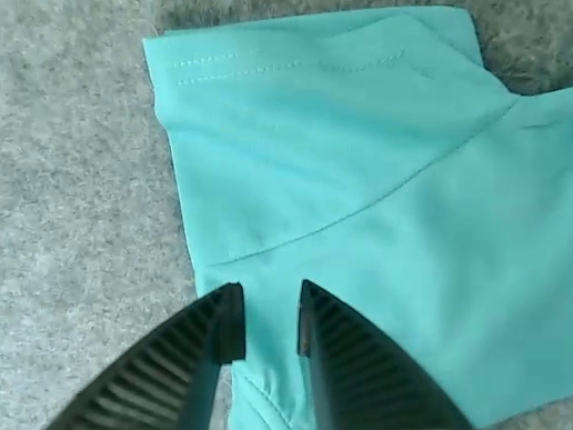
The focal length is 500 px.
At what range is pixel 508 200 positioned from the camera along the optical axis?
0.21 m

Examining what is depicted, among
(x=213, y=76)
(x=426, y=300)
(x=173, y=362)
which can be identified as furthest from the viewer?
(x=426, y=300)

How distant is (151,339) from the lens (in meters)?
0.11

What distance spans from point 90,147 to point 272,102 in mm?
79

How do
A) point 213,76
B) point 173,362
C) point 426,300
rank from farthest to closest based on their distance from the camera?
point 426,300 → point 213,76 → point 173,362

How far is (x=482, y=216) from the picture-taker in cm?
21.1

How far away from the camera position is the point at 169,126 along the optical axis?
200 mm

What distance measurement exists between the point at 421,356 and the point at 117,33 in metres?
0.18

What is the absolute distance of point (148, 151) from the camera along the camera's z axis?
0.21 metres

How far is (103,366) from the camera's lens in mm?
243

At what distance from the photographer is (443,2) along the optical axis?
0.19 meters

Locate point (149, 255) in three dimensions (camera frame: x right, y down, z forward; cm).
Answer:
(-6.2, 1.8, 22.4)

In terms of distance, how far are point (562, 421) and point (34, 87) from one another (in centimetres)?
29.0

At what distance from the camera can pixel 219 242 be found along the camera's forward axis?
0.21m

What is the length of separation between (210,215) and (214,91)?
0.169 ft

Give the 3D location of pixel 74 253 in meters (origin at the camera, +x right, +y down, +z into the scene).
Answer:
(-0.095, 0.018, 0.224)

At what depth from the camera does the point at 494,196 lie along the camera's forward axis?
0.21 meters

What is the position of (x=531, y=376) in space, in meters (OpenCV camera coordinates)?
(0.111, 0.073, 0.231)

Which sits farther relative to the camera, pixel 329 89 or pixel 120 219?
pixel 120 219

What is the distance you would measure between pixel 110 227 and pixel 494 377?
0.18 metres

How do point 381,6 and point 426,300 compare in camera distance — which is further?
point 426,300

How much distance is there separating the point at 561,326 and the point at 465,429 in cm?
17.2
